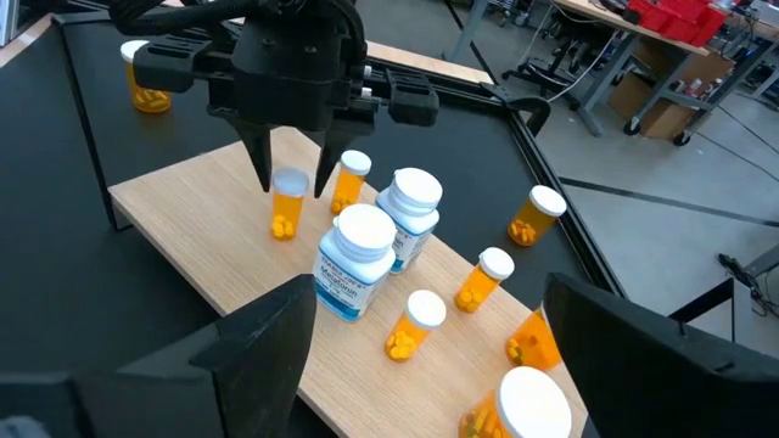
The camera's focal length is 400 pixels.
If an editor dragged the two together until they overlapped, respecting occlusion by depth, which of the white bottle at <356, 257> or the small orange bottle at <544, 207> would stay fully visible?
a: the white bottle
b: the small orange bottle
a: the white bottle
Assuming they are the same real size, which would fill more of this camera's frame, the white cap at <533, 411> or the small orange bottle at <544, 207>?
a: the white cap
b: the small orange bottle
a: the white cap
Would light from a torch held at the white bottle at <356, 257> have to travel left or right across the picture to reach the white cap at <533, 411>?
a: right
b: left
a: right
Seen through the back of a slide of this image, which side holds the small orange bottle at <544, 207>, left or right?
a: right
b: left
b: left
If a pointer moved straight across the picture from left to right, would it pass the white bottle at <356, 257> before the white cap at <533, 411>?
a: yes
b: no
a: yes
